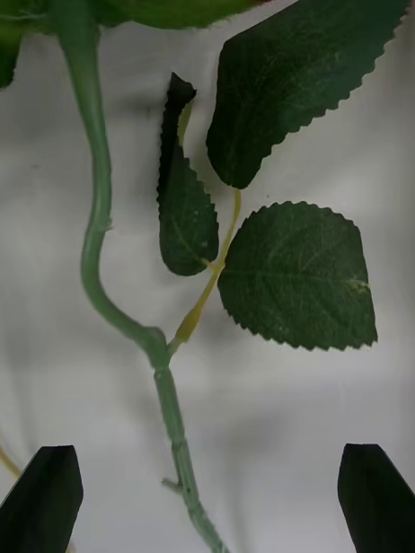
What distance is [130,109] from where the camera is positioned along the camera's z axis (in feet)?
0.335

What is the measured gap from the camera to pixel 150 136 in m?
0.104

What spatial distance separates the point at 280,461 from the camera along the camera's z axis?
0.145 meters

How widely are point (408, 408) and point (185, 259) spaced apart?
4.23 inches

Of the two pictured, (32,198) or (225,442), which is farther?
(225,442)

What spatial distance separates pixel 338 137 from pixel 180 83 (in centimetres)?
4.8

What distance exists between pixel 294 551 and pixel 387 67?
199 mm

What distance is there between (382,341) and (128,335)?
0.297ft

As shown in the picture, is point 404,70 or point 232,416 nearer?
point 404,70

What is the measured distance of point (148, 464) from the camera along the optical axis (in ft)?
0.480

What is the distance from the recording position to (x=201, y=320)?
0.407 ft

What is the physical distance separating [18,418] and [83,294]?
6.4cm

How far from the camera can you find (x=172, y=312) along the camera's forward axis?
4.84 inches

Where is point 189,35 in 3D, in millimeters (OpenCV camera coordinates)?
(-5, -66, 96)

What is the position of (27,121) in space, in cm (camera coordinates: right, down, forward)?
(-5.3, -4.6, 10.3)

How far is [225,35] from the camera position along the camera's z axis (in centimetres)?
9.6

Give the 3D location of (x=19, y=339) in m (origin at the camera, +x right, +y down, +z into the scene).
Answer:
(-0.069, 0.023, 0.127)

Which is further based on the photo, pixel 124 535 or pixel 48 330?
pixel 124 535

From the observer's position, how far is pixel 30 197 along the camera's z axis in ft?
0.361

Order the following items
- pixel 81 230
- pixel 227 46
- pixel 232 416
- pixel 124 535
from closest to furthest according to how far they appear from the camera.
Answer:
1. pixel 227 46
2. pixel 81 230
3. pixel 232 416
4. pixel 124 535

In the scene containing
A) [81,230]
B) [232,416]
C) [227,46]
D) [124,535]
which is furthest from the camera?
[124,535]

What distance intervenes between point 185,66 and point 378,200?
2.74 inches

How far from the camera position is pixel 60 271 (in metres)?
0.118
